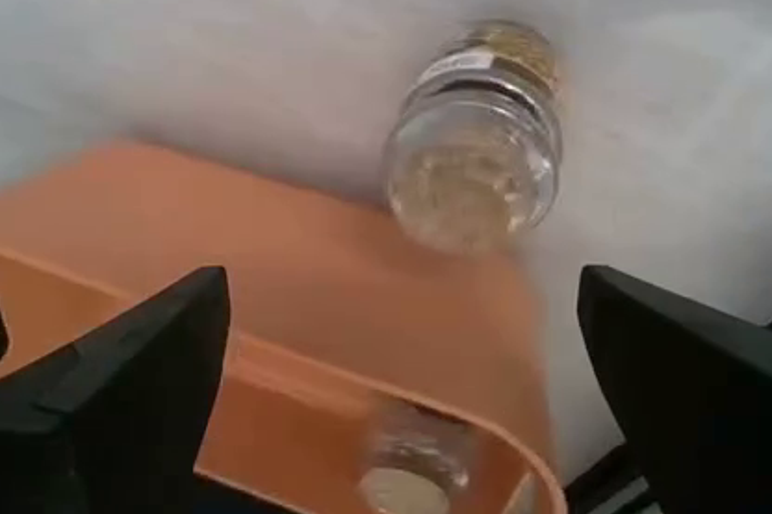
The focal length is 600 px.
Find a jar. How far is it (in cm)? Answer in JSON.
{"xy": [472, 154], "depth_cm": 12.4}
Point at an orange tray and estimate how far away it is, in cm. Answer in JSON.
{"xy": [375, 318], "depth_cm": 16.2}
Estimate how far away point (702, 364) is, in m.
0.073
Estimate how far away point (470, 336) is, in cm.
16.3
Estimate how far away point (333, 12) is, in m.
0.179
